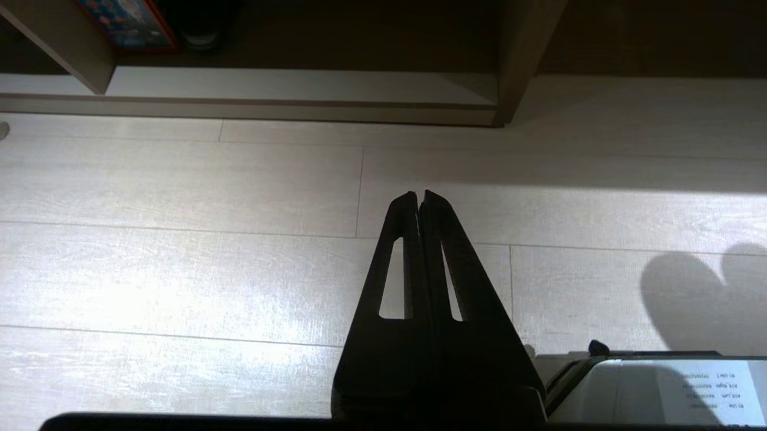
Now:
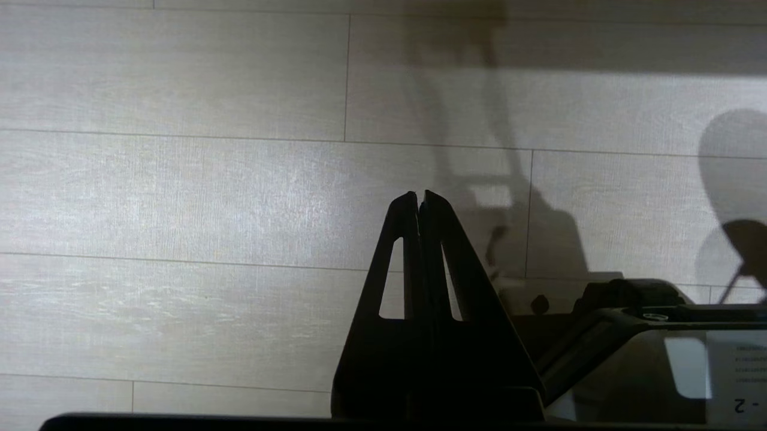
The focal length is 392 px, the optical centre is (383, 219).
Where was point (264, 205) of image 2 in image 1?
[285, 288]
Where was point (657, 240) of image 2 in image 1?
[627, 322]
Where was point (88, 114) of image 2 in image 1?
[152, 214]
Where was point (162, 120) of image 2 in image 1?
[210, 219]
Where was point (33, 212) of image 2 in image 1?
[86, 292]
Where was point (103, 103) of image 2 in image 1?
[166, 206]
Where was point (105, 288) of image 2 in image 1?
[131, 363]
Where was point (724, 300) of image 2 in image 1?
hidden
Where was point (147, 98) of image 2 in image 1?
[201, 203]
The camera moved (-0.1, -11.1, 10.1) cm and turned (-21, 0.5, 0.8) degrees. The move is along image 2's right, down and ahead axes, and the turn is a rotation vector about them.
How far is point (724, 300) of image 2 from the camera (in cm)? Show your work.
Match in image 1: hidden, so can't triangulate
Estimated depth ≈ 58.1 cm
